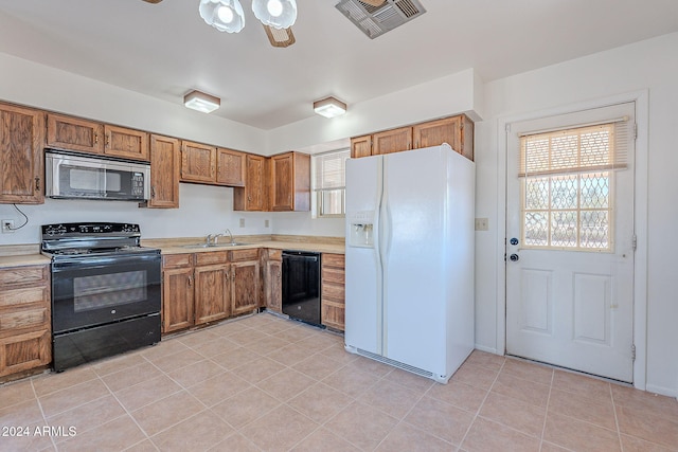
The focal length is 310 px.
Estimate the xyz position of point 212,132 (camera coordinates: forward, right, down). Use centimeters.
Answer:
(384, -155, -114)

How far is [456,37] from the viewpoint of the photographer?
7.27 ft

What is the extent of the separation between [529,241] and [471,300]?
2.33 feet

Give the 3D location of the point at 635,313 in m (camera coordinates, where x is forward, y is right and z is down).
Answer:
(2.31, 2.18, 0.65)

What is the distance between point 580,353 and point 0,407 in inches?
163

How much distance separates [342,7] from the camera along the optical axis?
1865 mm

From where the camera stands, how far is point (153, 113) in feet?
10.8

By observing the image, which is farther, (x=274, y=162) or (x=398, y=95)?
(x=274, y=162)

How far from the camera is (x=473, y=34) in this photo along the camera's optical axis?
2182mm

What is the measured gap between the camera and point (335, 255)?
130 inches

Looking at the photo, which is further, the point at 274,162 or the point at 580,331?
the point at 274,162

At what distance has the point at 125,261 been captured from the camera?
2.85 m

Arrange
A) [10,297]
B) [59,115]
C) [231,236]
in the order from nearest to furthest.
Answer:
[10,297]
[59,115]
[231,236]

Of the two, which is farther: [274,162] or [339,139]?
[274,162]

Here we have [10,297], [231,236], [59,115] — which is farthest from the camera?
[231,236]

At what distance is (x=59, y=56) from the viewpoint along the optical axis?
2496 millimetres

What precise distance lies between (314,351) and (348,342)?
0.33m

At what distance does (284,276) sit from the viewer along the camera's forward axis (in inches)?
149

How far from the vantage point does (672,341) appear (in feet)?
7.16

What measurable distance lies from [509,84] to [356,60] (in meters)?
1.41

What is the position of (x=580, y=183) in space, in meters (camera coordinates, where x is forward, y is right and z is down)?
(2.51, 1.92, -0.34)

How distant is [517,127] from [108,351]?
4082mm

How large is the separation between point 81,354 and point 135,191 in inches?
60.6
